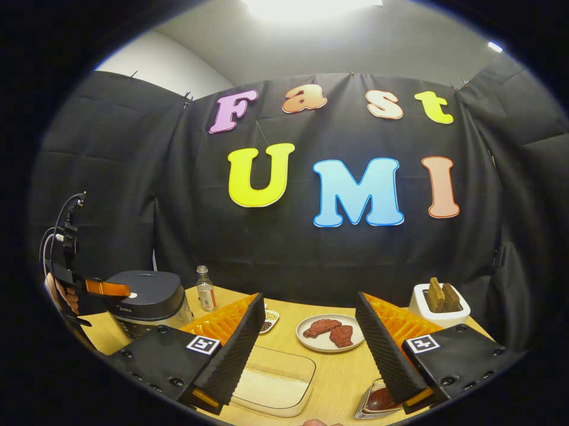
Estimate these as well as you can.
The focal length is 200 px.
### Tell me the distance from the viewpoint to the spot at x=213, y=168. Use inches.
35.0

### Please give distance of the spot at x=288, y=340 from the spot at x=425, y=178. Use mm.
847

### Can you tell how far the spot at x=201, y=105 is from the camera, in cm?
98.7

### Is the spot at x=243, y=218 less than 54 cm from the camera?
no

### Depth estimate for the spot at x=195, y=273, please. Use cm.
89.9

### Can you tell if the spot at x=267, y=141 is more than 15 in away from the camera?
yes

